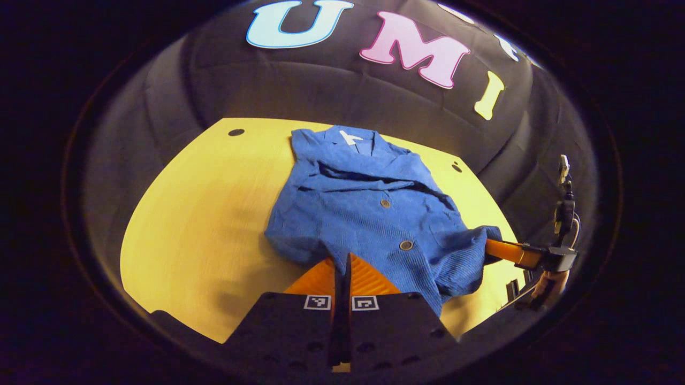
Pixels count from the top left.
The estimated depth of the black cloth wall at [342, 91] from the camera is 47.7cm.
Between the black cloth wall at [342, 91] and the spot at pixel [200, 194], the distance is 54.0cm.
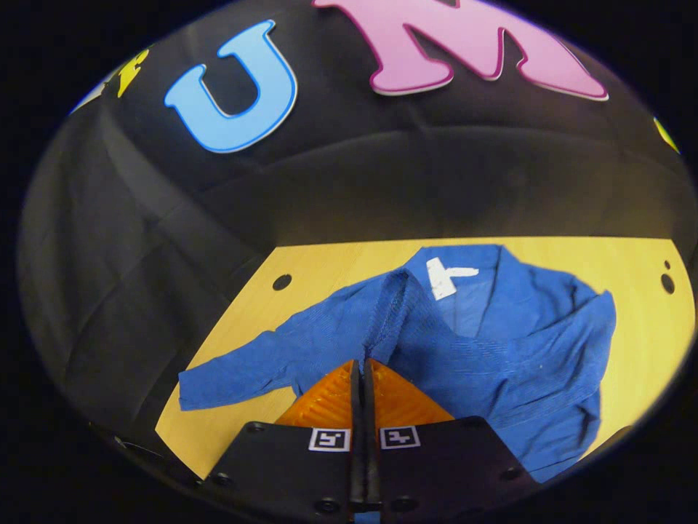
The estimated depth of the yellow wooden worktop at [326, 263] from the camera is 50.6cm.
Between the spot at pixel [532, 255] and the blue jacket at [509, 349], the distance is 21.2cm.
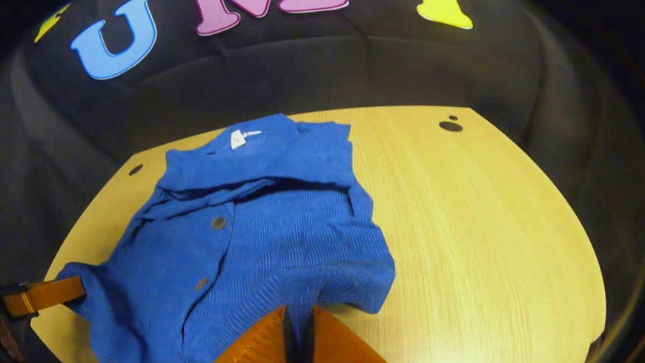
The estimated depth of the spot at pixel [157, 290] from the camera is 21.3cm.
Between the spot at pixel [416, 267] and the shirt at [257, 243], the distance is 18.6cm.
